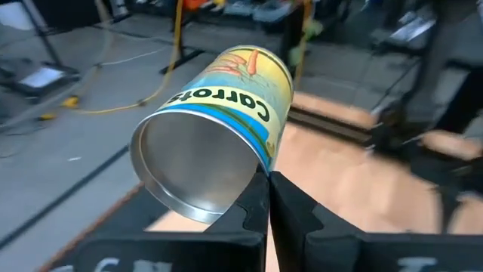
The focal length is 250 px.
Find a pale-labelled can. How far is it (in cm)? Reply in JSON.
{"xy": [204, 142], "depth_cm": 13.6}
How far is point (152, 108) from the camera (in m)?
2.284
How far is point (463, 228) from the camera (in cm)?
50.8
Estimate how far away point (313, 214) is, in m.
0.067
